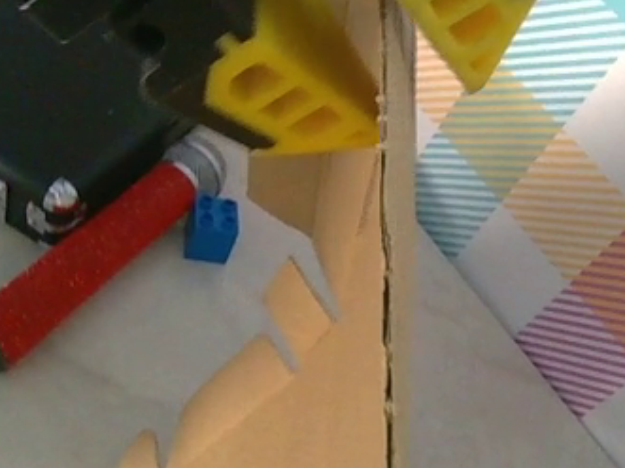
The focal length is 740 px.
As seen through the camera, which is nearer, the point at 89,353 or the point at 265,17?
the point at 265,17

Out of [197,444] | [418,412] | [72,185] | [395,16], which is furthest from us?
[418,412]

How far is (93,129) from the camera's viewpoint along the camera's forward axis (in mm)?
520

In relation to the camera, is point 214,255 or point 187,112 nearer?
point 187,112

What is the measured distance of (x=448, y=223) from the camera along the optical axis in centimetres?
65.6

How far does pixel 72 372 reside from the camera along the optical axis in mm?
475

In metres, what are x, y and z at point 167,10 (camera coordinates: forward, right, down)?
(0.132, -0.025, -0.038)

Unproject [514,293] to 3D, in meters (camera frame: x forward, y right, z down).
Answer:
(0.617, 0.172, 0.051)

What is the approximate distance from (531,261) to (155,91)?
0.50 meters

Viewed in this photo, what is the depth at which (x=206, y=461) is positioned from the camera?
42.1cm

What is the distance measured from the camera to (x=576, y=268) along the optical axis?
562 millimetres

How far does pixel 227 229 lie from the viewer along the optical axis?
54.0cm

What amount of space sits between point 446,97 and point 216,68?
0.50m

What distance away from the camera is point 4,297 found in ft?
1.49

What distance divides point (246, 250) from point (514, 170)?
222mm

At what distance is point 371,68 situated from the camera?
204 millimetres

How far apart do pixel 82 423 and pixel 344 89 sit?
0.35 m

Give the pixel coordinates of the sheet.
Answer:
(301, 453)
